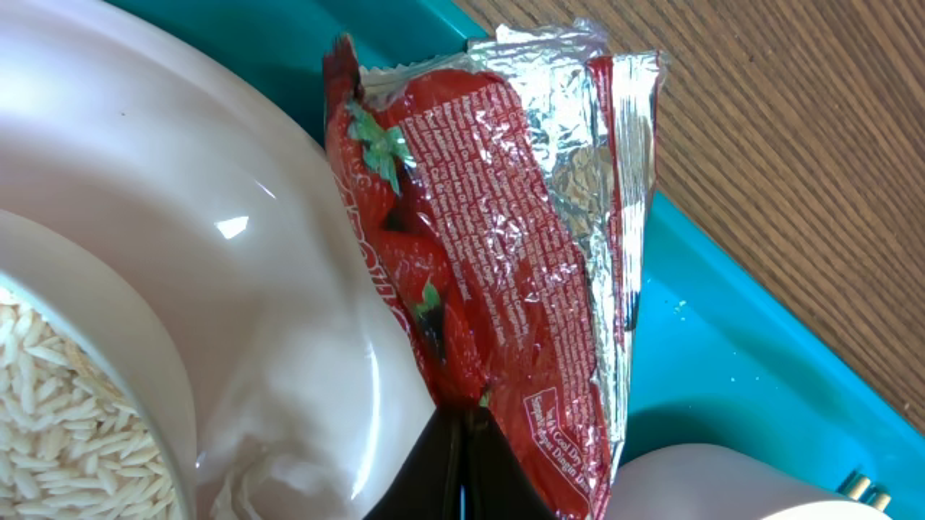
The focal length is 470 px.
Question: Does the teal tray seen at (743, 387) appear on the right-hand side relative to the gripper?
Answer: yep

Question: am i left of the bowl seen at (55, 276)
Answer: nope

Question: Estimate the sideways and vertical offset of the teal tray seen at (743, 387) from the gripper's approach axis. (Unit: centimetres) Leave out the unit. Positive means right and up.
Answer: (+10.1, -4.3)

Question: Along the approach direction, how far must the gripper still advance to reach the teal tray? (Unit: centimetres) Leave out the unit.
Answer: 6.0

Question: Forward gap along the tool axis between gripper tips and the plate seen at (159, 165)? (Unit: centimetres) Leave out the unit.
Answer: 2.5

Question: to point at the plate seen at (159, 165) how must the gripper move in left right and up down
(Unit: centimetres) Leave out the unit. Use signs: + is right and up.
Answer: (-6.3, +4.7)

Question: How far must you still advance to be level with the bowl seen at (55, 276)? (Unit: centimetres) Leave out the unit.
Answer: 0.9

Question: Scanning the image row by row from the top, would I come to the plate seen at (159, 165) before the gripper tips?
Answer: yep

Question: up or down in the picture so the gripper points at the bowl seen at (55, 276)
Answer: up

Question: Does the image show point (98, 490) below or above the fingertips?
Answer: below

